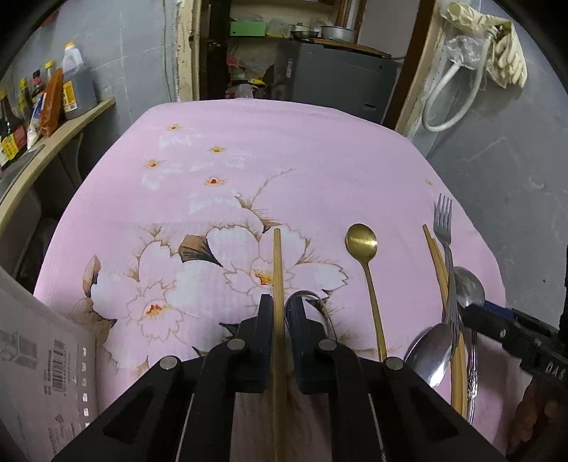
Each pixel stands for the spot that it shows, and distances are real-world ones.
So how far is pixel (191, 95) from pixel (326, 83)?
Approx. 23.2 inches.
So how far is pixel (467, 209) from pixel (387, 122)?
Approx. 16.9 inches.
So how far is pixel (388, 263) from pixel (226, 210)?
Approx. 5.1 inches.
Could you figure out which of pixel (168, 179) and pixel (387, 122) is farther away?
Pixel (387, 122).
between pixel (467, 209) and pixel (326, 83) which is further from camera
Pixel (326, 83).
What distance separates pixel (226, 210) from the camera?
Approx. 6.3 inches.
